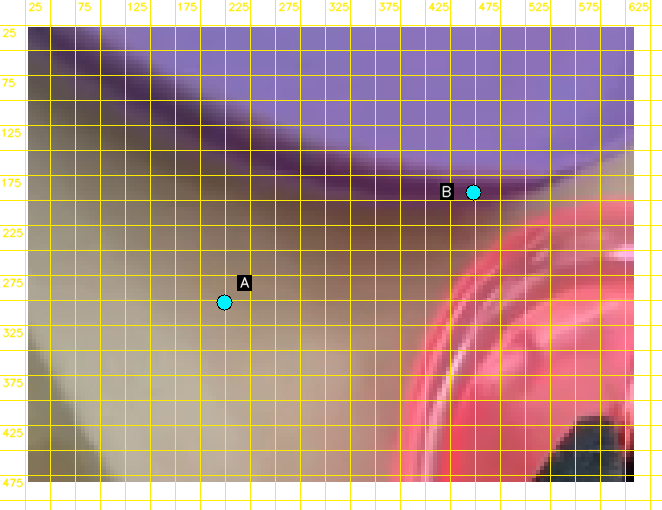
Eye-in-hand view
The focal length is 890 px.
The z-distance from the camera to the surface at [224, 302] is 6.8 inches.
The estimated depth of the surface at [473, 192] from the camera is 6.8 inches.
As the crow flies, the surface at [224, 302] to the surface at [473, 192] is 2.0 inches.
